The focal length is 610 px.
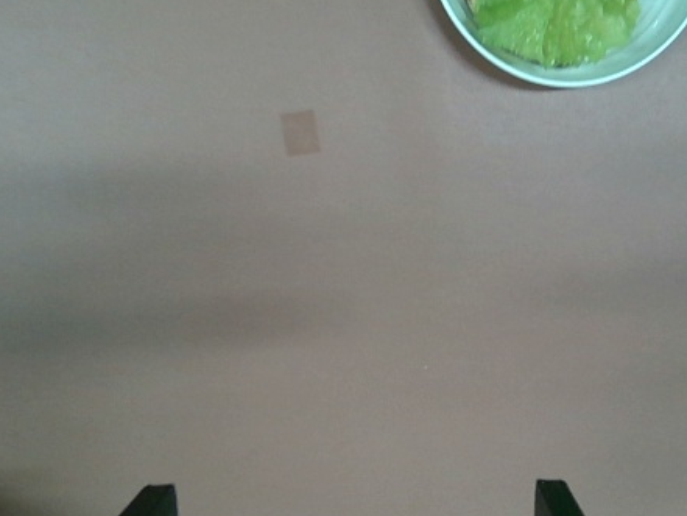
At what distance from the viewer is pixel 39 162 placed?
17.09 inches

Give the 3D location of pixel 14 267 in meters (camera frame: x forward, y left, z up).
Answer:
(0.450, 0.233, -0.007)

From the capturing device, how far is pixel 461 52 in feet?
1.368

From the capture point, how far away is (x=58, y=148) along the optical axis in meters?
0.432

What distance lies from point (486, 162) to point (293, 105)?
144mm

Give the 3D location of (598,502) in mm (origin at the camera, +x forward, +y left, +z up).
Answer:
(498, -220, -211)

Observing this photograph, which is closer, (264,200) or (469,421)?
(264,200)

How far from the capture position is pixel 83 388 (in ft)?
1.543

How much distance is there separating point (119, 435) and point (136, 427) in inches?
0.58

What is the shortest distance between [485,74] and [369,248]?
0.149 metres

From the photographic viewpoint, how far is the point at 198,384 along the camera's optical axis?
47.0 centimetres

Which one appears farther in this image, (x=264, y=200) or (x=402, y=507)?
(x=402, y=507)

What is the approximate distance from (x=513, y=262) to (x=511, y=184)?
0.059 meters

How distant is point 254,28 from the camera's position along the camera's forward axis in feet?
1.359

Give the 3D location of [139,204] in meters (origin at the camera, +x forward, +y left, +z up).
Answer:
(0.440, 0.143, 0.037)

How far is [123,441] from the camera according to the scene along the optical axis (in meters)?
0.481

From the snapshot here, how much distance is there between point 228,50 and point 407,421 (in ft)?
1.007

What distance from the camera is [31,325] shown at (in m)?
0.459

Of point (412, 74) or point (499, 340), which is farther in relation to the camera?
point (499, 340)

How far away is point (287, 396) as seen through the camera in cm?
47.4

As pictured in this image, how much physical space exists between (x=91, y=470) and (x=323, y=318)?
0.219 meters
